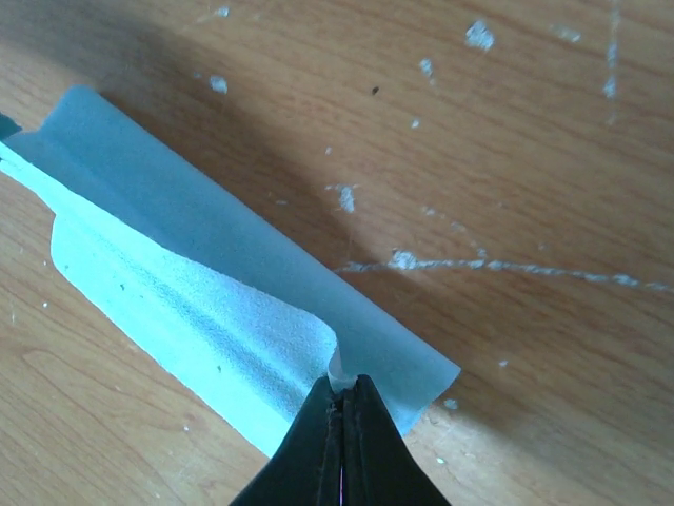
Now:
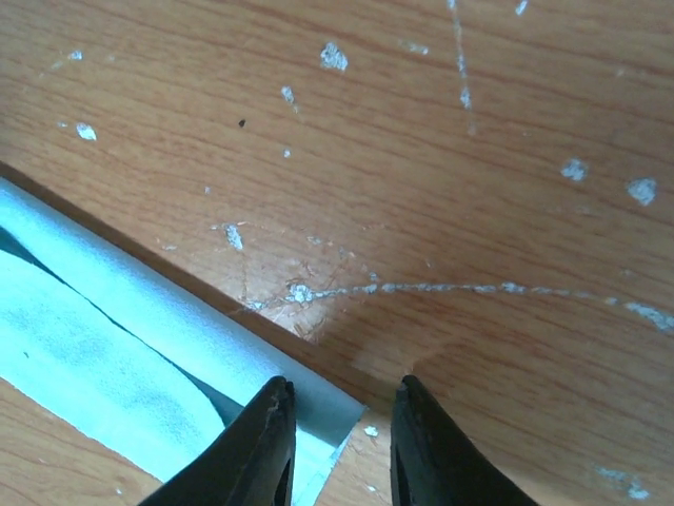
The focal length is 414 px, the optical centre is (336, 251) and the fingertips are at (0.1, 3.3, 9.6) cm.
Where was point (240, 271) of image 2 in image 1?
[347, 232]
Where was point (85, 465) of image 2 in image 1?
[159, 398]
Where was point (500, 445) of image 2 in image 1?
[585, 436]
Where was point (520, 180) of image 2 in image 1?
[653, 175]
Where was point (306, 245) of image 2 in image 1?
[419, 214]
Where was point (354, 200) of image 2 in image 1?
[475, 176]
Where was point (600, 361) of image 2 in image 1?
out of view
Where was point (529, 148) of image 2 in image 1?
[668, 143]
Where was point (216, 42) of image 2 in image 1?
[363, 11]
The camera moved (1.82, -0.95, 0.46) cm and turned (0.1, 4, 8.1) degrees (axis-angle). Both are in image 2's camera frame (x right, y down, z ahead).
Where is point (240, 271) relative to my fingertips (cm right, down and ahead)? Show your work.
In image 1: (347, 232)
Lens distortion: small
Without the rotation = (347, 232) rotated by (-0.1, -4, -8.1) degrees = (315, 233)
Shift in x = 315 - 240 = 75 px
Pixels from centre = 315 - 336 = -21 px
Depth = (focal length × move right - pixels from centre × move ahead) / shift = (414 × 1.82 - (-21) × 0.46) / 75 = (753.48 - (-9.66)) / 75 = 763.14 / 75 = 10.2 cm
Right of the camera = (x - centre x) × depth / focal length = (240 - 336) × 10.2 / 414 = -2.4 cm
Down from the camera = (y - centre y) × depth / focal length = (271 - 251) × 10.2 / 414 = 0.5 cm
Offset = (right, down, depth) - fingertips = (-2.4, 0.5, 10.2) - (0.1, 3.3, 9.6) = (-2.5, -2.8, 0.6) cm
If I closed now, would that point be between the fingertips? no
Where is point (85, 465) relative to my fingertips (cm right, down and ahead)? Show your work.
In image 1: (159, 398)
Lens distortion: small
Without the rotation = (159, 398) rotated by (-0.1, -4, -8.1) degrees = (147, 430)
Shift in x = 147 - 85 = 62 px
Pixels from centre = 147 - 336 = -189 px
Depth = (focal length × move right - pixels from centre × move ahead) / shift = (414 × 1.82 - (-189) × 0.46) / 62 = (753.48 - (-86.94)) / 62 = 840.42 / 62 = 13.6 cm
Right of the camera ≈ -8.4 cm
Down from the camera ≈ 7.2 cm
Offset = (right, down, depth) - fingertips = (-8.4, 7.2, 13.6) - (0.1, 3.3, 9.6) = (-8.5, 3.9, 4.0) cm
If I closed now, would that point be between the fingertips? no
